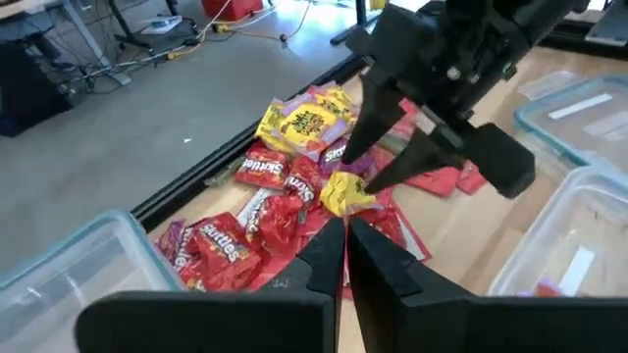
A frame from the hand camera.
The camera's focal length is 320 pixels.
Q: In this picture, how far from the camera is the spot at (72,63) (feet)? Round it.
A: roughly 9 feet
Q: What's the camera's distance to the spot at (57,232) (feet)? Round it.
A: roughly 5 feet
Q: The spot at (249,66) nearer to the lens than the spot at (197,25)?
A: yes
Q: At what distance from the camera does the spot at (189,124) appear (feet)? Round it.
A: roughly 7 feet
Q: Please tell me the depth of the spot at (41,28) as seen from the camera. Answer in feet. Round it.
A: roughly 8 feet
